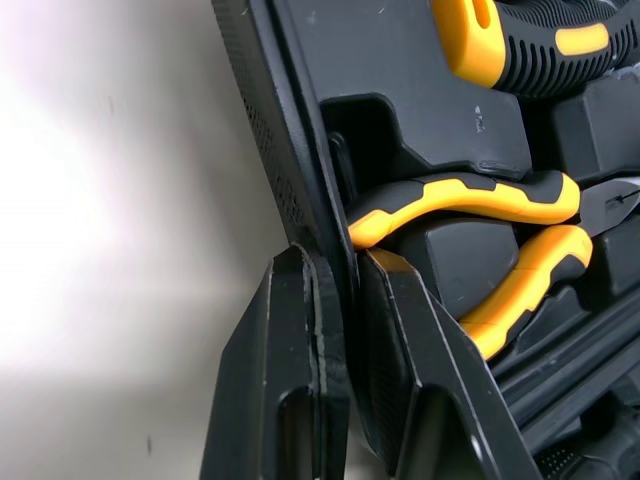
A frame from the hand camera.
estimated depth of the surface at (x=331, y=444) (inches):
2.4
depth reading for the surface at (x=212, y=427) (inches):
2.1
the surface at (x=539, y=316) depth estimate (inches):
4.6
measured distance the surface at (x=513, y=354) to the surface at (x=539, y=316) (inches):
0.6
the surface at (x=190, y=131) depth estimate (inches):
4.4
the surface at (x=560, y=241) observed depth (inches):
4.7
3D distance between the surface at (x=212, y=427) and the surface at (x=560, y=241) (inches):
4.5
3D dist the surface at (x=331, y=444) to the surface at (x=190, y=131) (inches):
3.5
